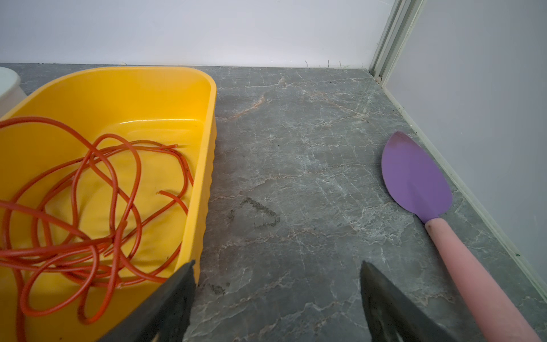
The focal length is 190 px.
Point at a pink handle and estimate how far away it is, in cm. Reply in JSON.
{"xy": [502, 323], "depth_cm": 11.8}
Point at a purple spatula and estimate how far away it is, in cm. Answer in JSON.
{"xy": [414, 181], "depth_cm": 21.0}
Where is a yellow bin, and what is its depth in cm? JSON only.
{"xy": [154, 103], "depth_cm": 23.6}
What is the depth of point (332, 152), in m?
0.243
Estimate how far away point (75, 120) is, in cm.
20.1
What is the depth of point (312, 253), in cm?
16.6
